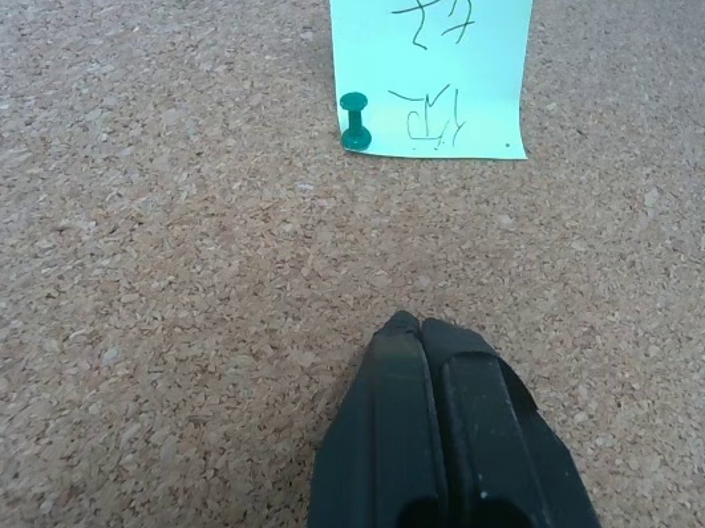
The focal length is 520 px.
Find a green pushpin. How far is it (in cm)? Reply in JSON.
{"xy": [353, 118], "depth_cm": 13.2}
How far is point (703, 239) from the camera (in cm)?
13.9
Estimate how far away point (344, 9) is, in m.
0.136
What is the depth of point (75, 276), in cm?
10.3
